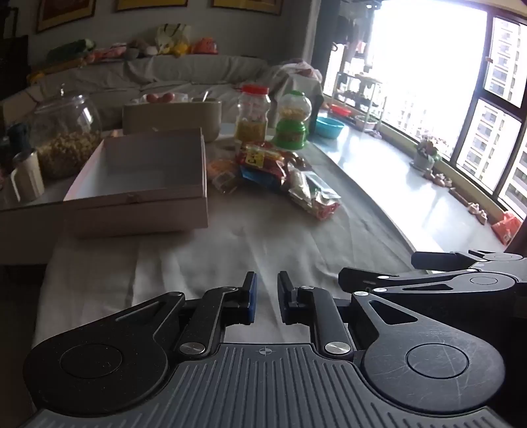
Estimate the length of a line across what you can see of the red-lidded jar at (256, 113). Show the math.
Real size: about 7.3 cm
Edges: (238, 112), (267, 115)
Size in the image = sqrt((267 - 238)^2 + (115 - 112)^2) = 29 px
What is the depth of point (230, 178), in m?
0.472
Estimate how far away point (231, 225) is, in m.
0.389
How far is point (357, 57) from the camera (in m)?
2.638
